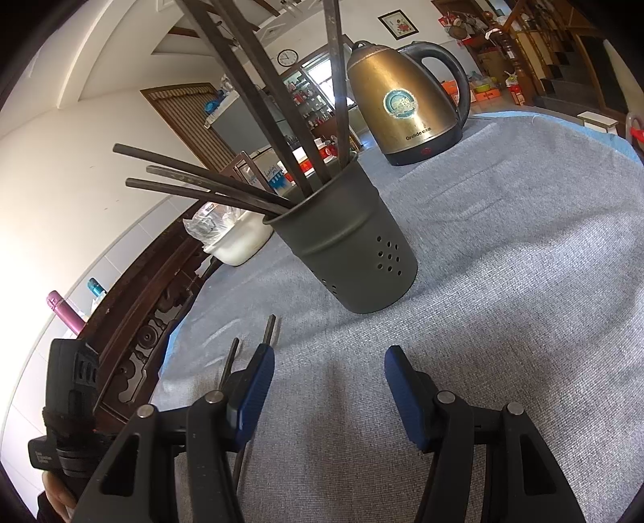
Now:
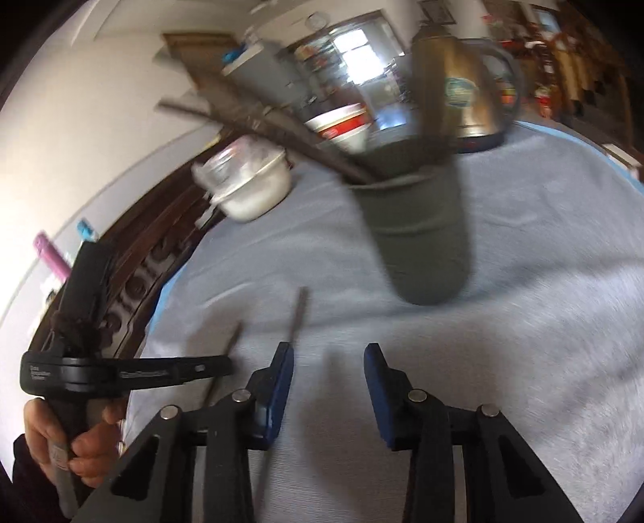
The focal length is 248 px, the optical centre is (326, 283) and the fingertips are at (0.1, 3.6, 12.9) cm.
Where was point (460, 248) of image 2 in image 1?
[388, 252]
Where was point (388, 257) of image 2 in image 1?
[318, 275]
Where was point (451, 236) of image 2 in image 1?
[369, 241]
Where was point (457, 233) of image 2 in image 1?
[375, 237]
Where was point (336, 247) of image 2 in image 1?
[303, 276]
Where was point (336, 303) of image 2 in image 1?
[300, 324]
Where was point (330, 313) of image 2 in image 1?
[295, 334]
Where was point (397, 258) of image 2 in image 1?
[324, 274]
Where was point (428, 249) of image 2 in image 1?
[351, 259]
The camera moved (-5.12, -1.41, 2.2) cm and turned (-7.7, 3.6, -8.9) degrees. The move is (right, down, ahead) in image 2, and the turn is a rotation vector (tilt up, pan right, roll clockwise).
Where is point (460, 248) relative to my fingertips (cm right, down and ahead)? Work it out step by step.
In image 1: (388, 252)
Lens distortion: too large to triangulate
Estimated depth ~ 13.4 cm
Right of the camera ~ 8.2 cm
Down from the camera ~ -2.2 cm
Offset = (right, down, depth) - fingertips = (8.2, -2.2, 13.4) - (0.1, 3.6, 12.9) = (8.1, -5.8, 0.5) cm
Between the fingers? no
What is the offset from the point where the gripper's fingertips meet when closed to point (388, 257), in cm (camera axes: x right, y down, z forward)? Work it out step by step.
In image 1: (318, 275)
Lens distortion: small
With the camera's turn undone = (318, 275) rotated by (7.7, -3.6, 8.9) degrees = (306, 239)
Shift in x = 306 - 388 = -82 px
Pixels from centre = 306 - 326 = -20 px
Depth = (focal length * move right - pixels from centre * move ahead) / shift = (248 * (-5.12) - (-20) * 2.2) / (-82) = (-1269.76 - (-44)) / (-82) = -1225.76 / (-82) = 14.9 cm
Right of the camera ~ 3.9 cm
Down from the camera ~ -1.6 cm
Offset = (right, down, depth) - fingertips = (3.9, -1.6, 14.9) - (0.1, 3.6, 12.9) = (3.8, -5.2, 2.0) cm
Between the fingers? no
